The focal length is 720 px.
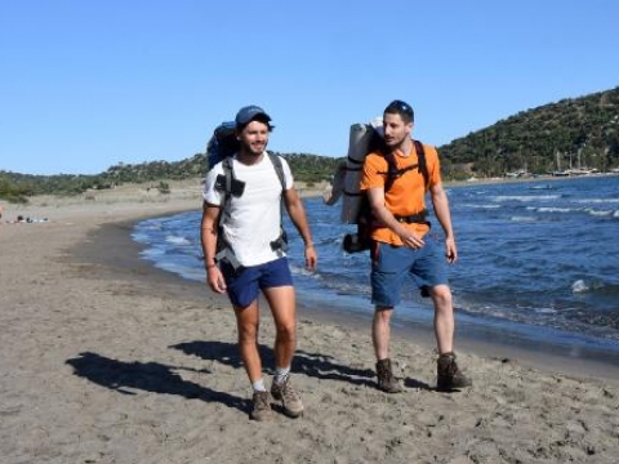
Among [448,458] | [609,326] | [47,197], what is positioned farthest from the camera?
[47,197]

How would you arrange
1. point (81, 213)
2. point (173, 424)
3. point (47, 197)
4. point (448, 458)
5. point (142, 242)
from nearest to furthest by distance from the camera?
point (448, 458) → point (173, 424) → point (142, 242) → point (81, 213) → point (47, 197)

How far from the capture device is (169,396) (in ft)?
16.7

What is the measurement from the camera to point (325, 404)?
476cm

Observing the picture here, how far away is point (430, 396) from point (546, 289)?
6.59m

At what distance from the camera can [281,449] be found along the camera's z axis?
3978mm

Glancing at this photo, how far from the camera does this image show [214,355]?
6.35 metres

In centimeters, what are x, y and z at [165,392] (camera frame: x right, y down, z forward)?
(-102, 114, 519)

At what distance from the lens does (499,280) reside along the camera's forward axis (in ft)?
39.3

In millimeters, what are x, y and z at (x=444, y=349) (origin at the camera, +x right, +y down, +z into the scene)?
(918, 804, 4901)

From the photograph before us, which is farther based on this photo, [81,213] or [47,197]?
[47,197]

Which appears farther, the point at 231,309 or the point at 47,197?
the point at 47,197

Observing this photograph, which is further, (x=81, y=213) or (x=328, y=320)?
(x=81, y=213)

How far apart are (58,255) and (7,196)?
154 feet

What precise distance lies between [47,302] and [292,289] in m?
6.10

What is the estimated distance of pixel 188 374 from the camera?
223 inches

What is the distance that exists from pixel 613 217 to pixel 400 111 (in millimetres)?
27109

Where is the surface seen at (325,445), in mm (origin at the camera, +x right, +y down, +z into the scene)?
(90, 1184, 4015)

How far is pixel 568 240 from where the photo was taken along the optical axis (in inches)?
752

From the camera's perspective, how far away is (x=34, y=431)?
14.5 ft

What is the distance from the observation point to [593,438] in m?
4.00

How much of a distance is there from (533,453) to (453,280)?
337 inches

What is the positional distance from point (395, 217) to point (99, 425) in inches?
89.4
